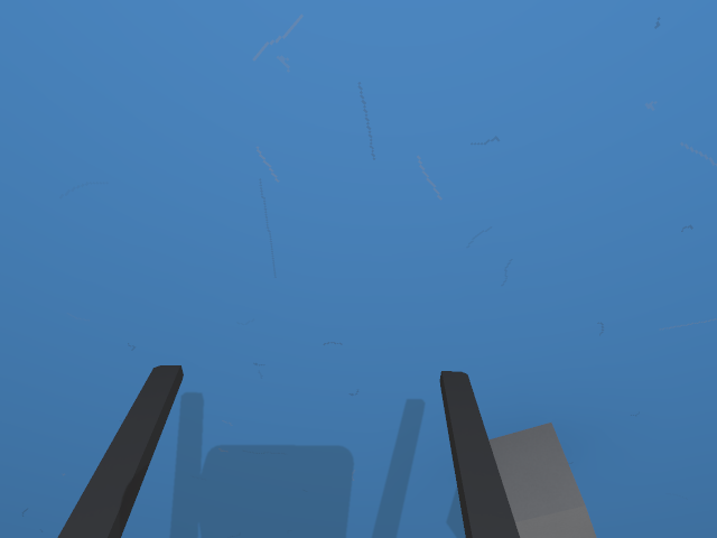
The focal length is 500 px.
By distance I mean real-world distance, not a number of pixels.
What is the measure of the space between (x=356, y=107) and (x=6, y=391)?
0.145m

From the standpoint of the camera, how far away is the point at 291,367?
6.17 inches

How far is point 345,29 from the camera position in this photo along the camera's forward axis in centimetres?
10.0

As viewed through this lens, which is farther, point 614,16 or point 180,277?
point 180,277

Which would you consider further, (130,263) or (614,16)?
(130,263)

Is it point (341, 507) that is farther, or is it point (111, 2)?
point (341, 507)

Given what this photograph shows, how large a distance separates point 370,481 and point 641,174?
0.146 metres

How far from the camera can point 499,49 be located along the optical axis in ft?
0.337

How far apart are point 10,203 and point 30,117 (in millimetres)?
25

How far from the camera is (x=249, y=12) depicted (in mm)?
98

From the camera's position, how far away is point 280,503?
0.669ft

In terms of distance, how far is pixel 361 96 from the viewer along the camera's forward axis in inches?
4.24

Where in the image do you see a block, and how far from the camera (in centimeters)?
(540, 485), 16.2 centimeters

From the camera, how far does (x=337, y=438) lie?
17.9 centimetres

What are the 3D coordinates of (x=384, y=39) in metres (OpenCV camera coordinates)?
(0.005, -0.047, 0.101)

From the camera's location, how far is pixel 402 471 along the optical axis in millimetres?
192

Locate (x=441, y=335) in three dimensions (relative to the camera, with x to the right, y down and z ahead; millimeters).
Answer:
(25, 20, 150)
